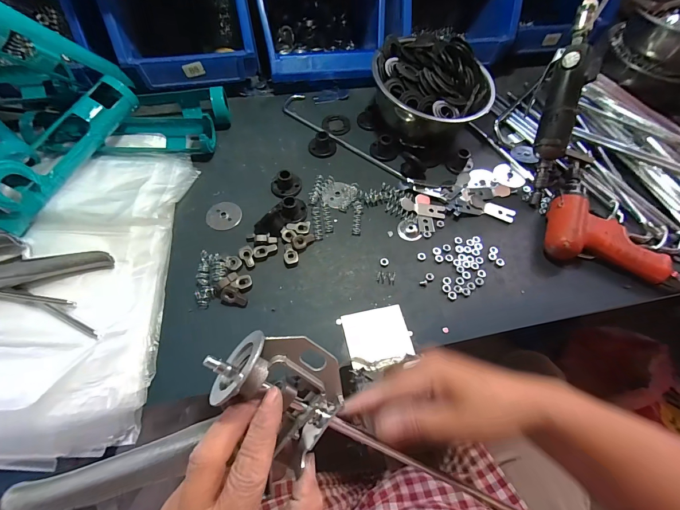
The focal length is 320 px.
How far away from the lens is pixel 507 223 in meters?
0.450

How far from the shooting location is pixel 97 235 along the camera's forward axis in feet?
1.333

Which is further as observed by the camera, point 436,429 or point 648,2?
point 648,2

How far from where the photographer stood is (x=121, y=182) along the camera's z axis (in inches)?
17.39

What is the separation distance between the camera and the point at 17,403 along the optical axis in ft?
1.025

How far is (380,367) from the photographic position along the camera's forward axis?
1.069 ft

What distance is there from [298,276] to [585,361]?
791 mm

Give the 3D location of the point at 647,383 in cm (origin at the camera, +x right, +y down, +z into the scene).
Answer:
(65.8, 27.6, 68.7)

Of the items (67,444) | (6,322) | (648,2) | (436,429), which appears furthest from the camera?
(648,2)

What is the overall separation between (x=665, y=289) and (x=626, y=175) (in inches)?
7.77

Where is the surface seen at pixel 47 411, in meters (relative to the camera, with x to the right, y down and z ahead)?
(-0.285, 0.153, 0.312)

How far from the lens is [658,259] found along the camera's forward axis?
391 millimetres

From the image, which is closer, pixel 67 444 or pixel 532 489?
pixel 67 444

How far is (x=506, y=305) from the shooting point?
397 mm

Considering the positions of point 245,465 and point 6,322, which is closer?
point 245,465

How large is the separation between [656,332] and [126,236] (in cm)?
111.7

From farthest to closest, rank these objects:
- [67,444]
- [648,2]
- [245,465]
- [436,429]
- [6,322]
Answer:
[648,2] > [6,322] > [67,444] > [436,429] > [245,465]

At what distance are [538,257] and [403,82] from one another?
12.51 inches

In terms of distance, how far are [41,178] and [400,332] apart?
47.5cm

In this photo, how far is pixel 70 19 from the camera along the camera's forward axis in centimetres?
44.4

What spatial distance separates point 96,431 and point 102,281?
162 millimetres

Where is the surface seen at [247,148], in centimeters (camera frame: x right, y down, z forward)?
(-14.6, -16.9, 50.7)

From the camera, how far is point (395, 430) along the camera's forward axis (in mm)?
223
